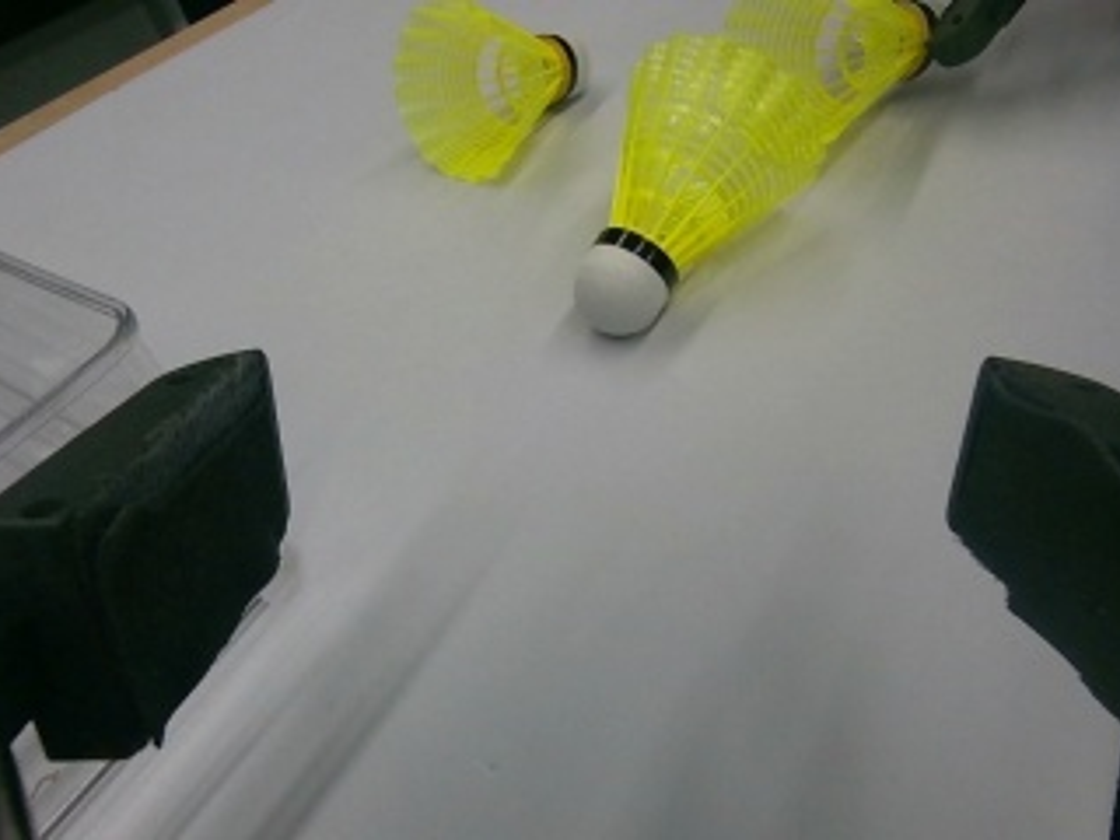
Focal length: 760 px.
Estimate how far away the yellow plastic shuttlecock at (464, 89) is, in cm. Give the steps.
Actual size ~ 5.6 cm
Edge pixels: (398, 63), (537, 119)
Apparent size = sqrt((537 - 398)**2 + (119 - 63)**2) = 150 px
Depth = focal length * actual size / apparent size = 760 * 5.6 / 150 = 28.4 cm
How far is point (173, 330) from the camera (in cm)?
26.2
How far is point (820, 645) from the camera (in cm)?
15.4
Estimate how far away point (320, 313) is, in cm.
25.6
